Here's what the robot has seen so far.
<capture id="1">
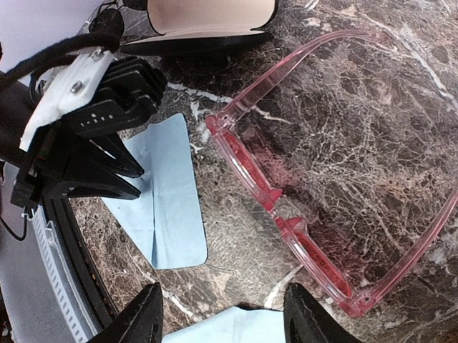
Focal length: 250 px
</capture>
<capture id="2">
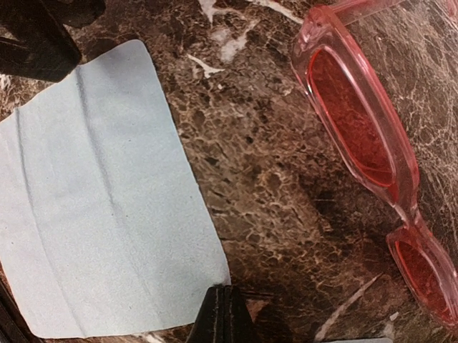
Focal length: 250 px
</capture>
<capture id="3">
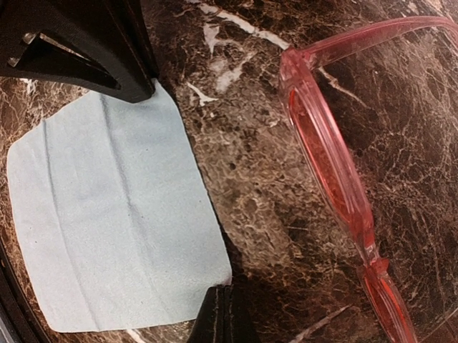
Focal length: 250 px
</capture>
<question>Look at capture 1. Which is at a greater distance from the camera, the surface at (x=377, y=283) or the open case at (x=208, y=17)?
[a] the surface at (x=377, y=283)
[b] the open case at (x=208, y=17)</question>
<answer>b</answer>
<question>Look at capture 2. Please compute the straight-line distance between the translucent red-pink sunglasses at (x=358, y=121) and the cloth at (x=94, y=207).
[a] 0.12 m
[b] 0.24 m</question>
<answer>a</answer>
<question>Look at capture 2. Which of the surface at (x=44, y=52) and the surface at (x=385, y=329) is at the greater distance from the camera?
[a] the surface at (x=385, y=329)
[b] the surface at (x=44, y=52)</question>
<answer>a</answer>
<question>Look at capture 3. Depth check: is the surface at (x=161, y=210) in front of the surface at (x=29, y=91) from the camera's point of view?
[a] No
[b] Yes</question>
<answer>b</answer>
